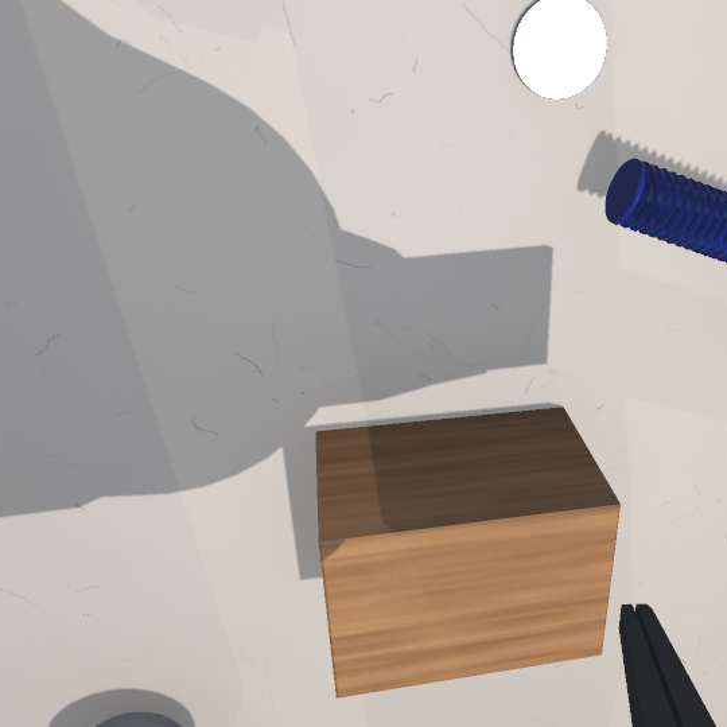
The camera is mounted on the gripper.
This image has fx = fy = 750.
Question: What direction, left or right, puts the gripper in line with the block at column 462, row 547?
Answer: Left

Question: Which is closest to the pincers, the spot at pixel column 132, row 69 or the coin at column 559, row 47?
Answer: The coin at column 559, row 47

Question: Does the direction the gripper faces take it within 3.2 cm of the spot at pixel column 453, row 243?
Answer: No

Question: After going 2 cm forward, am I still short of the block at column 462, row 547?
Answer: Yes

Question: How far is the spot at pixel column 89, row 403 from the end of the gripper fingers (cm)?
Answer: 14.3 cm

